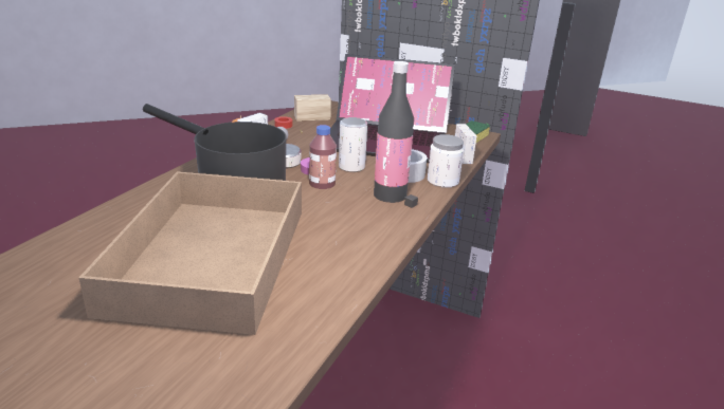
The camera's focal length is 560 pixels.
Input: How much more distant than pixel <89, 248> is the pot seen at <234, 143>?
[A] 32 centimeters
[B] 15 centimeters
[C] 70 centimeters
Output: A
Input: Work out how far pixel <311, 109> is from pixel <82, 276>.
[A] 456 centimeters
[B] 211 centimeters
[C] 98 centimeters
[D] 983 centimeters
Output: C
Input: Tell me the distance from the viewpoint to the box seen at <468, 142>.
[A] 66 centimeters
[B] 14 centimeters
[C] 143 centimeters
[D] 31 centimeters
Output: C
Input: the depth at the can seen at <353, 144>?
[A] 290 centimeters
[B] 133 centimeters
Output: B
Input: Could you estimate how far the jar seen at <446, 161> is from the camera?
[A] 259 centimeters
[B] 524 centimeters
[C] 63 centimeters
[D] 128 centimeters
Output: D
Input: depth check: pixel <188, 165> beyond pixel <621, 322>?
[A] Yes
[B] No
Output: B
